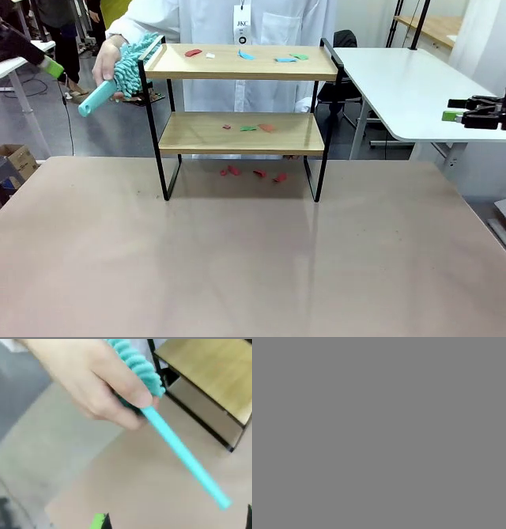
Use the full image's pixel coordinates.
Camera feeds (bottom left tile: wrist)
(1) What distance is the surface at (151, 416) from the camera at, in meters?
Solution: 0.23
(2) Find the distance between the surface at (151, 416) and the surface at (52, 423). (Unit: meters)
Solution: 1.62
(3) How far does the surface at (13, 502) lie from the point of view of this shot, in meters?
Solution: 1.66
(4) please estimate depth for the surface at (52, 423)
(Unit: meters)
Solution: 1.74
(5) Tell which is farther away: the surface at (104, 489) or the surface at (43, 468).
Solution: surface at (43, 468)
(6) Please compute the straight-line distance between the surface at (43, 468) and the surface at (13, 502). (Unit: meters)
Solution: 0.37
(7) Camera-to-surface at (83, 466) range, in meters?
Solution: 1.56
